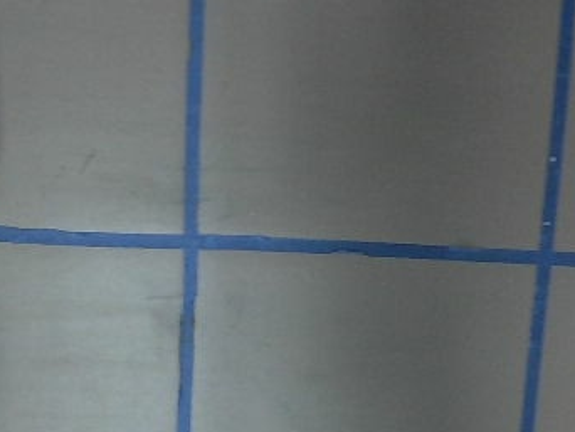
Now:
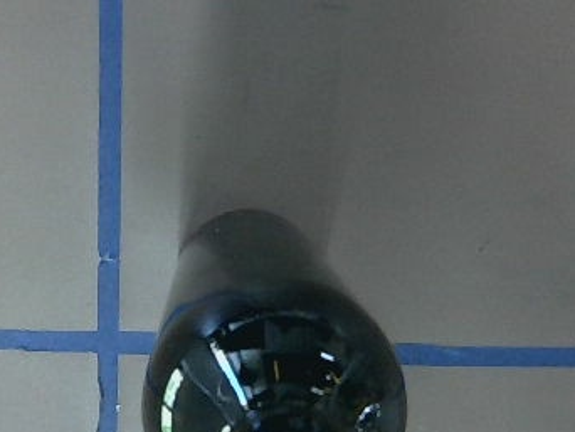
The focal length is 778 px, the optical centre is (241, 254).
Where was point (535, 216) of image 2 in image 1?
[123, 139]
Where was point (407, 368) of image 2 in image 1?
[42, 247]
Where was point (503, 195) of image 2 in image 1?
[99, 125]
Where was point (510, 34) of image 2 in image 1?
[94, 15]
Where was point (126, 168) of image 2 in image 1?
out of view
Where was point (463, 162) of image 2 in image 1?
[69, 101]
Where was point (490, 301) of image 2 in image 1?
[96, 200]
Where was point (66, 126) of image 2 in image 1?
out of view
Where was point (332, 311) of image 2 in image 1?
out of view
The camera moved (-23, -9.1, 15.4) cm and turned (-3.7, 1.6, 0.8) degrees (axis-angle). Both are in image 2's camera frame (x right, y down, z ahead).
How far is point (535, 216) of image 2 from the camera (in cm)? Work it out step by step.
In image 1: (123, 139)
Lens distortion: small
Corrected for the turn = (123, 139) rotated by (3.7, -1.6, -0.8) degrees = (97, 88)
Disparity in x = 97 - 535 = -438 px
Pixels from centre = 97 - 241 = -144 px
Depth = (focal length · move right - pixels from centre · move ahead) / disparity = (778 · (-23) - (-144) · 15.4) / (-438) = (-17894 - (-2217.6)) / (-438) = -15676.4 / (-438) = 35.8 cm
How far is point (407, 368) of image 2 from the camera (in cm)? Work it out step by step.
In image 1: (42, 247)
Lens distortion: small
Corrected for the turn = (42, 247) rotated by (3.7, -1.6, -0.8) degrees = (18, 199)
Disparity in x = 18 - 407 = -389 px
Pixels from centre = 18 - 241 = -223 px
Depth = (focal length · move right - pixels from centre · move ahead) / disparity = (778 · (-23) - (-223) · 15.4) / (-389) = (-17894 - (-3434.2)) / (-389) = -14459.8 / (-389) = 37.2 cm
